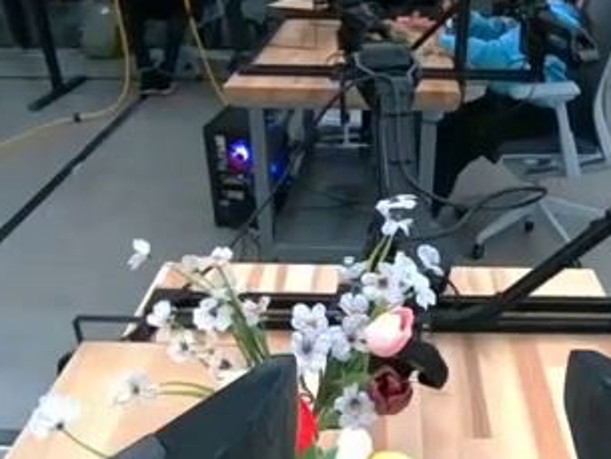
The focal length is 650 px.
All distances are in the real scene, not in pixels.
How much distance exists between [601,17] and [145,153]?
2.556 meters

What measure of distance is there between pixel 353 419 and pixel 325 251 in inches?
80.20

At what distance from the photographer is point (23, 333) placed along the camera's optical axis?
2.423 m

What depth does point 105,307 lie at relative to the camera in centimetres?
253.8

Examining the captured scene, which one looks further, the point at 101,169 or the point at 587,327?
the point at 101,169

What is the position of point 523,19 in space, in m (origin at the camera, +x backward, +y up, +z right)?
(-2.176, 0.715, 0.744)

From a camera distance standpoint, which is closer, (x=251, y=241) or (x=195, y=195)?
(x=251, y=241)

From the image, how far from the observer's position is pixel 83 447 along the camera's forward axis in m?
0.618

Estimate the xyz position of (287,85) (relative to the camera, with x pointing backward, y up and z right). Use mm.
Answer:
(-2189, 472, -52)

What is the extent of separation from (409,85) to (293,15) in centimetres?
192.9

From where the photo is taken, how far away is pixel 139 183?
3.496 meters

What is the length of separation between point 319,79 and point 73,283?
1.292 meters

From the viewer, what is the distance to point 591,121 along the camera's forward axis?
2089mm

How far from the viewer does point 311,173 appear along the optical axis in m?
3.140

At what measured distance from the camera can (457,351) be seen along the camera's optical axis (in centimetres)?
93.7

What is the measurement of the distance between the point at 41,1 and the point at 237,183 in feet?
7.947

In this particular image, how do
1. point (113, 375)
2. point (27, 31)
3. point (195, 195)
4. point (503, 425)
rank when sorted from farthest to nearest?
1. point (27, 31)
2. point (195, 195)
3. point (503, 425)
4. point (113, 375)

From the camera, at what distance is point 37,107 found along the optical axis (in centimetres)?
458.9

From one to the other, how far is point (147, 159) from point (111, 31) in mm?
1545

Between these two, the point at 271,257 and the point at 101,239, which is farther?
the point at 101,239

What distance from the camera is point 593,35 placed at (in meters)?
2.143

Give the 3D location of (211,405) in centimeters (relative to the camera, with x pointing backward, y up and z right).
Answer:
(-8.4, -2.3, -1.2)

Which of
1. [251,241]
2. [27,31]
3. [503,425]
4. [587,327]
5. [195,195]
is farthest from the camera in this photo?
[27,31]
